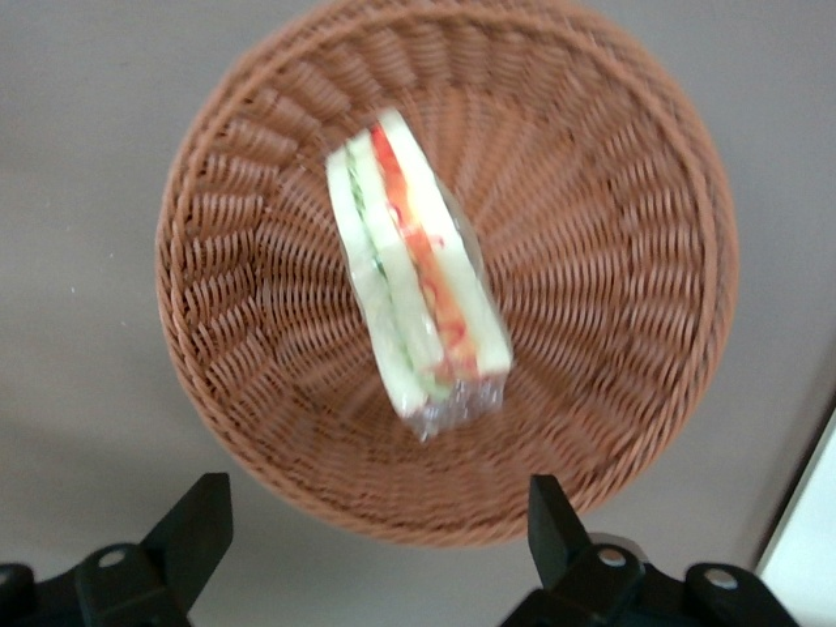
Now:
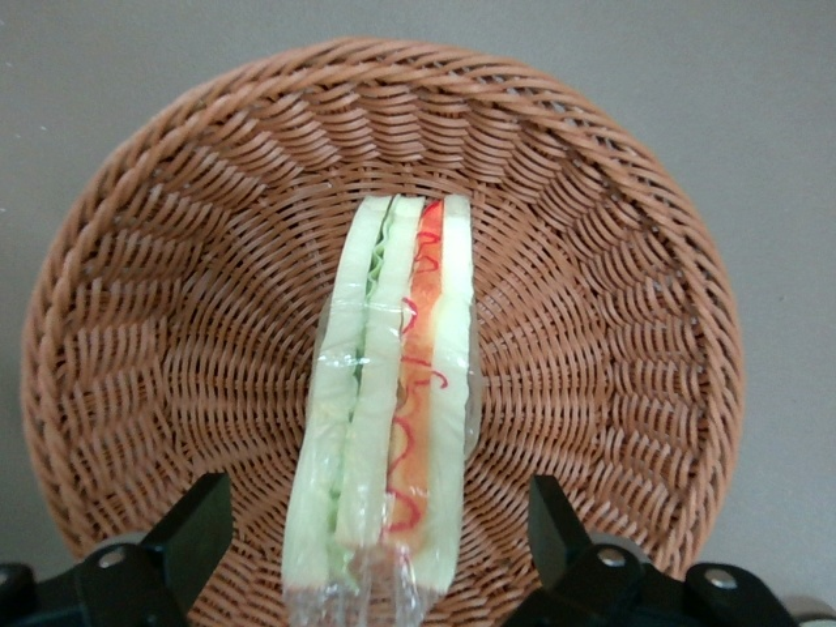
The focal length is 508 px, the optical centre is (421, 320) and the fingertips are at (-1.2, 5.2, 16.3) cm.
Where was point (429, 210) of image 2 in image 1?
[375, 136]
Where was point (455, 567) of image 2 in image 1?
[508, 355]
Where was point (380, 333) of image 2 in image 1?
[383, 238]
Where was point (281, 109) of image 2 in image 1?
[233, 135]
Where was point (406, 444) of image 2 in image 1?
[434, 293]
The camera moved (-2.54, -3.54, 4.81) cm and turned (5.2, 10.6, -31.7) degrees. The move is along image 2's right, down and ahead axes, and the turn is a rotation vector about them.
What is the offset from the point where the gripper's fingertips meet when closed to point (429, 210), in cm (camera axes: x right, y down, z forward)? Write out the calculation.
Match in image 1: (375, 136)
Lens distortion: small
Corrected for the turn = (375, 136) rotated by (-5.2, -10.6, 31.7) degrees = (377, 160)
Disparity in x = 377 - 429 = -52 px
Pixels from centre = 377 - 421 = -44 px
Depth = (focal length · move right - pixels from centre · move ahead) / disparity = (508 · (-2.54) - (-44) · 4.81) / (-52) = (-1290.32 - (-211.64)) / (-52) = -1078.68 / (-52) = 20.7 cm
Right of the camera = (x - centre x) · depth / focal length = (429 - 421) · 20.7 / 508 = 0.3 cm
Down from the camera = (y - centre y) · depth / focal length = (210 - 320) · 20.7 / 508 = -4.5 cm
From the fingertips = (right, down, depth) - fingertips = (0.3, -4.5, 20.7) - (-1.2, 5.2, 16.3) = (1.5, -9.7, 4.4) cm
Between the fingers? no
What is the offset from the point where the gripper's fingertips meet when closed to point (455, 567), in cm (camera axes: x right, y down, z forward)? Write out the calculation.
Match in image 1: (508, 355)
Lens distortion: small
Corrected for the turn = (508, 355) rotated by (-5.2, -10.6, 31.7) degrees = (374, 414)
Disparity in y = 414 - 567 = -153 px
Pixels from centre = 414 - 320 = 94 px
Depth = (focal length · move down - pixels from centre · move ahead) / disparity = (508 · (-3.54) - 94 · 4.81) / (-153) = (-1798.32 - 452.14) / (-153) = -2250.46 / (-153) = 14.7 cm
Right of the camera = (x - centre x) · depth / focal length = (455 - 421) · 14.7 / 508 = 1.0 cm
Down from the camera = (y - centre y) · depth / focal length = (567 - 320) · 14.7 / 508 = 7.1 cm
From the fingertips = (right, down, depth) - fingertips = (1.0, 7.1, 14.7) - (-1.2, 5.2, 16.3) = (2.2, 1.9, -1.6) cm
Between the fingers? maybe
